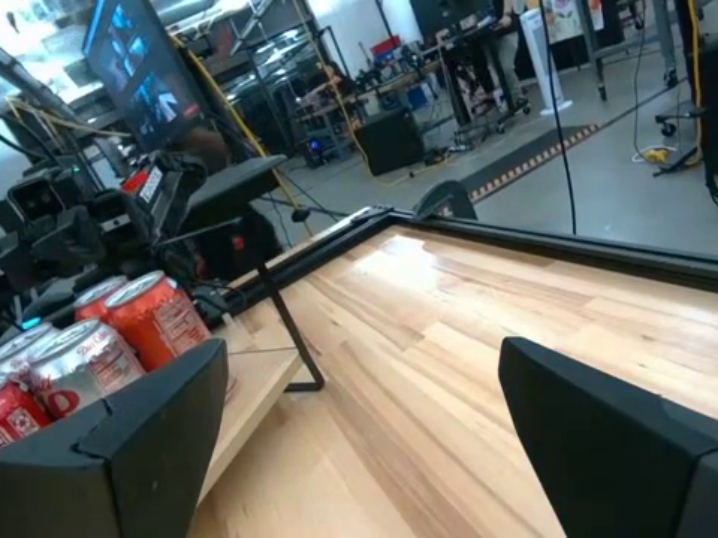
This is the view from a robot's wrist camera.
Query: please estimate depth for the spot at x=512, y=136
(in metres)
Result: about 4.408 metres
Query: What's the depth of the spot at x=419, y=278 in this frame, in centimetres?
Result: about 58.6 centimetres
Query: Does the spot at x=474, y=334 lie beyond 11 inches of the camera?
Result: yep
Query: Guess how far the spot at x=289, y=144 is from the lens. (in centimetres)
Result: about 515.5 centimetres
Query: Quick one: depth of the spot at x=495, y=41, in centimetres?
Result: about 465.9 centimetres
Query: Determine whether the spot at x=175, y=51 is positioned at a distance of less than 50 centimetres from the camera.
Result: nope
